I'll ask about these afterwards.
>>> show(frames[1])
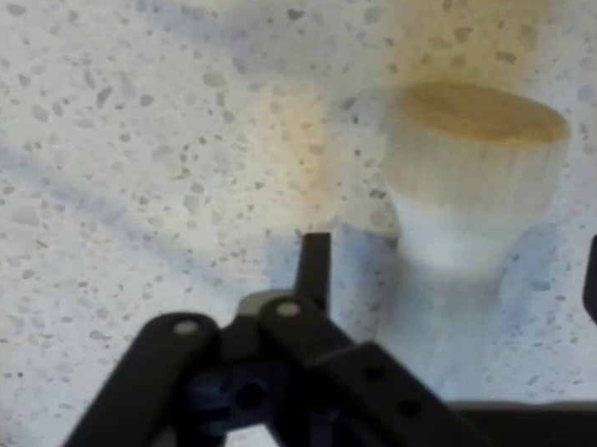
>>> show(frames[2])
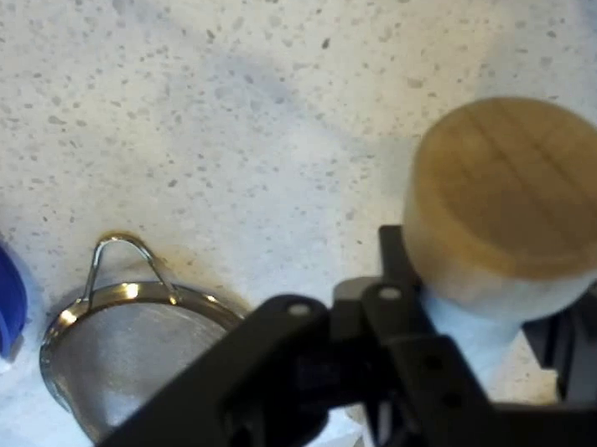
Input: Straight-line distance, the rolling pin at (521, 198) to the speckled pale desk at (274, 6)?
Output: Roughly 12.7 centimetres
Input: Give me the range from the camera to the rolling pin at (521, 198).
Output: Roughly 10.7 centimetres
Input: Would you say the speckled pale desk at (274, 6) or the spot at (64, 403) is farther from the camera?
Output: The spot at (64, 403)
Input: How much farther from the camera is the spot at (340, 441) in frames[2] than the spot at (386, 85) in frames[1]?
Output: 22.1 centimetres
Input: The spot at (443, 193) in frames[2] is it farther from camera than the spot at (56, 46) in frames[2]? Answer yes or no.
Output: No
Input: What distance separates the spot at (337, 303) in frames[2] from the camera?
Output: Roughly 13.3 centimetres
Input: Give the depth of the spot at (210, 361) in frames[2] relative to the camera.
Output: Roughly 10.6 centimetres
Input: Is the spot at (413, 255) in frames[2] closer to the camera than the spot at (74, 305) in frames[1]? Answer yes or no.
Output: Yes
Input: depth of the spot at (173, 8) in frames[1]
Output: Roughly 14.3 centimetres
